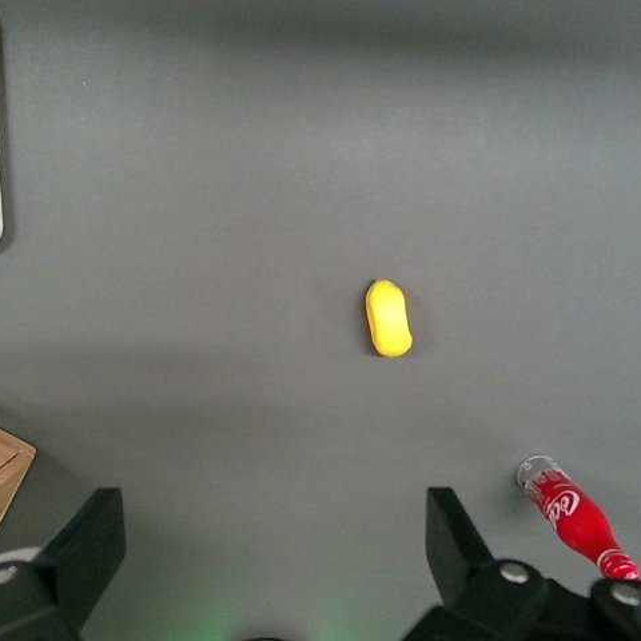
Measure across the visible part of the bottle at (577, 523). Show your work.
True span ≈ 5.3 cm
Edges: (561, 540), (597, 504)
Apparent span = √((597 - 561)² + (540 - 504)²) = 51 px
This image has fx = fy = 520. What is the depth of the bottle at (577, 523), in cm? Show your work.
Depth = focal length · true span / apparent span = 520 · 5.3 / 51 = 54.0 cm
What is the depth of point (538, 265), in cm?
58.4
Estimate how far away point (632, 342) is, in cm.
60.4
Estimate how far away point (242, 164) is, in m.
0.560
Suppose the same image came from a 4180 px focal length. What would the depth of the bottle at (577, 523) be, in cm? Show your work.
Depth = focal length · true span / apparent span = 4180 · 5.3 / 51 = 434.4 cm
